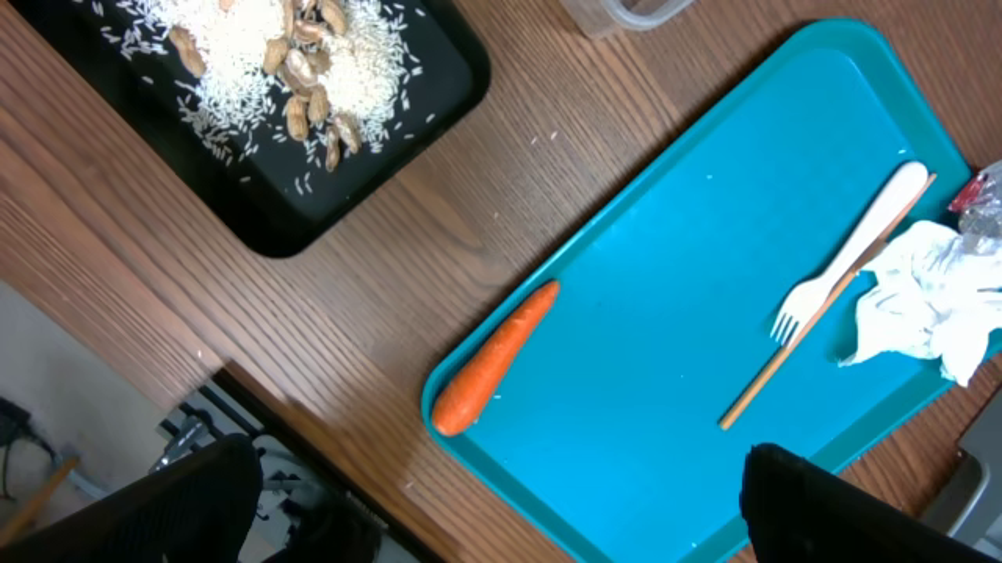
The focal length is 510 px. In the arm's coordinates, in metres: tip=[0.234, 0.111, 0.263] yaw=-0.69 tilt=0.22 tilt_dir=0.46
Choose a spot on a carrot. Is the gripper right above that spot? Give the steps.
Carrot: at (461, 404)
Spot straight below the gripper: (467, 233)
Gap right in the picture ≈ -0.006 m
Gap up in the picture ≈ -0.118 m
Picture right, in the arm's axes = (cos(yaw), sin(yaw)) = (cos(-0.69), sin(-0.69)) = (0.771, -0.637)
Picture up, in the arm's axes = (-sin(yaw), cos(yaw)) = (0.637, 0.771)
Move = gap right × picture right + gap up × picture up = -0.006 × (0.771, -0.637) + (-0.118) × (0.637, 0.771) = (-0.080, -0.087) m
Target = tip + move = (0.234, 0.111) + (-0.080, -0.087) = (0.154, 0.024) m
Length of the move = √((-0.080)² + (-0.087)²) = 0.118 m
Lined up (within 0.02 m)? 0.118 ≥ 0.02, so no
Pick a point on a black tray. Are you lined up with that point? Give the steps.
Black tray: at (276, 218)
Spot straight below the gripper: (467, 233)
Gap right in the picture ≈ -0.130 m
Gap up in the picture ≈ 0.011 m
Picture right, in the arm's axes = (cos(yaw), sin(yaw)) = (cos(-0.69), sin(-0.69)) = (0.771, -0.637)
Picture up, in the arm's axes = (-sin(yaw), cos(yaw)) = (0.637, 0.771)
Move = gap right × picture right + gap up × picture up = -0.130 × (0.771, -0.637) + 0.011 × (0.637, 0.771) = (-0.093, 0.091) m
Target = tip + move = (0.234, 0.111) + (-0.093, 0.091) = (0.141, 0.202) m
Length of the move = √((-0.093)² + 0.091²) = 0.130 m
Lined up (within 0.02 m)? 0.130 ≥ 0.02, so no
